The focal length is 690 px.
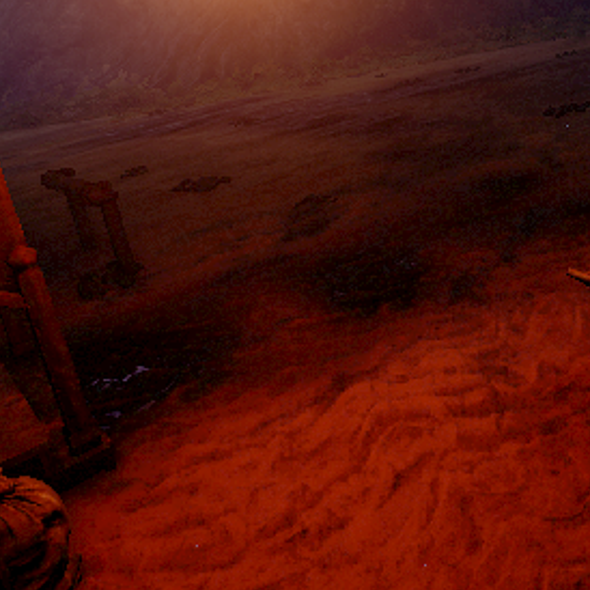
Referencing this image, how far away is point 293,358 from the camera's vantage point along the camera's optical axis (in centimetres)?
449

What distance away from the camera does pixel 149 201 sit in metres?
9.86

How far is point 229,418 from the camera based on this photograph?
13.3ft

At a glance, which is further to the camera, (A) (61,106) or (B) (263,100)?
(A) (61,106)

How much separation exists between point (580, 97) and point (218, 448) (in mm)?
8964

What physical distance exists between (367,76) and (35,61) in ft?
69.8

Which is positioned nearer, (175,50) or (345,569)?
(345,569)

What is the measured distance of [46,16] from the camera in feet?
119

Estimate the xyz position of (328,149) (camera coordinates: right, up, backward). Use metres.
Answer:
(0.53, 2.27, -10.64)

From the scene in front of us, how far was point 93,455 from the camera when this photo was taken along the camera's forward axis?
387cm

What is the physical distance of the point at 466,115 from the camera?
35.8 feet

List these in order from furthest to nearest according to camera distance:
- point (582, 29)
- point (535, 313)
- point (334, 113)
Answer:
point (582, 29) > point (334, 113) > point (535, 313)

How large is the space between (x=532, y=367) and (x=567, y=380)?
22cm

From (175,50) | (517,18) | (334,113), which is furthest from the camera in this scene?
(175,50)

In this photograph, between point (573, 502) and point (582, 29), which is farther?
point (582, 29)

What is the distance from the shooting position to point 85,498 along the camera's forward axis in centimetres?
379

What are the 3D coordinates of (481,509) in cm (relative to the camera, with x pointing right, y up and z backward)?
(76, -84, -286)

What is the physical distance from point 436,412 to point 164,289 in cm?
339

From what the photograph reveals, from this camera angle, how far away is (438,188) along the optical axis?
23.7ft

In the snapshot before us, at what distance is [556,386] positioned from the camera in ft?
11.1

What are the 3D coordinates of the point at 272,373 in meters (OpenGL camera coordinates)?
(-0.09, -0.44, -4.40)

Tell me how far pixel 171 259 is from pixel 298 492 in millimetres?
4166

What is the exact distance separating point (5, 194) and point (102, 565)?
1.68m
